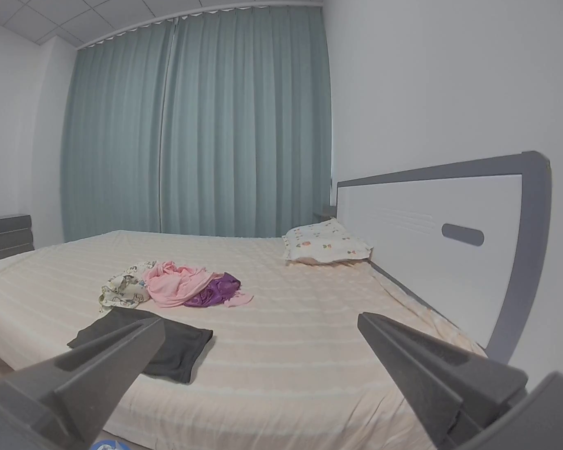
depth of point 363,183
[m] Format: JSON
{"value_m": 1.20}
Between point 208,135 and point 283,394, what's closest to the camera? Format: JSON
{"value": "point 283,394"}
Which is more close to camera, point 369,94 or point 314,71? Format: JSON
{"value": "point 369,94"}
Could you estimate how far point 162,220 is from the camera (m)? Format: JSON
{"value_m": 1.98}
